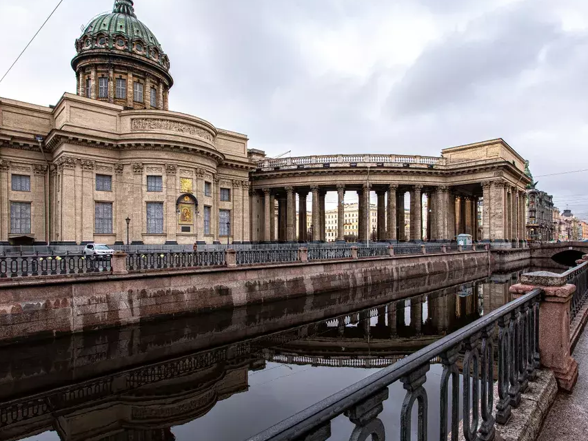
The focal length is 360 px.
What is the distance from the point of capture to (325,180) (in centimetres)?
4157

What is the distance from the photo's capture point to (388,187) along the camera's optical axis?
139ft

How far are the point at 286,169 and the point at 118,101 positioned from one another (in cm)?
1838

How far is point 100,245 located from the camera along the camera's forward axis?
25.6m

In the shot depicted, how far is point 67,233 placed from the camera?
27094 millimetres

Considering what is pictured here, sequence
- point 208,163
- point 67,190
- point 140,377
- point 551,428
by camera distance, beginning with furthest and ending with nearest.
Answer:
1. point 208,163
2. point 67,190
3. point 140,377
4. point 551,428

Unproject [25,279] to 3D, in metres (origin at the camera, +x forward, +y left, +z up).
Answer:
(12.27, 8.70, -1.91)

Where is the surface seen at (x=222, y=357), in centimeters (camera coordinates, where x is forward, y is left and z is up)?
(1085, 208, -405)

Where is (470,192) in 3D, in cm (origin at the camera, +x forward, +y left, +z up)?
(4964, -2514, 397)

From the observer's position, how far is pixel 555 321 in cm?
413

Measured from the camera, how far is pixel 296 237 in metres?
46.0

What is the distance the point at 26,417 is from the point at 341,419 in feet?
20.9

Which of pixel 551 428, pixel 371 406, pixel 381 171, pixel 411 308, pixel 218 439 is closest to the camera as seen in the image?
pixel 371 406

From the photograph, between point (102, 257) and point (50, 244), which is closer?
point (102, 257)

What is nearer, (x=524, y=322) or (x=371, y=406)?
(x=371, y=406)

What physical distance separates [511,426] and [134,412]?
23.8 ft

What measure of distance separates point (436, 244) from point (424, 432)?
108 ft

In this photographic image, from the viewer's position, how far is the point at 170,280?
15087 mm

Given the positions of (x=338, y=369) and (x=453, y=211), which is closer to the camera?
(x=338, y=369)

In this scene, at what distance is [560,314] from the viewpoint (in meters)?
4.08

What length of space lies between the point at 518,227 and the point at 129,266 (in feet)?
166

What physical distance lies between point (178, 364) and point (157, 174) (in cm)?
2163

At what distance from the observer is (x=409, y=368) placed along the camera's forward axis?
2061 millimetres
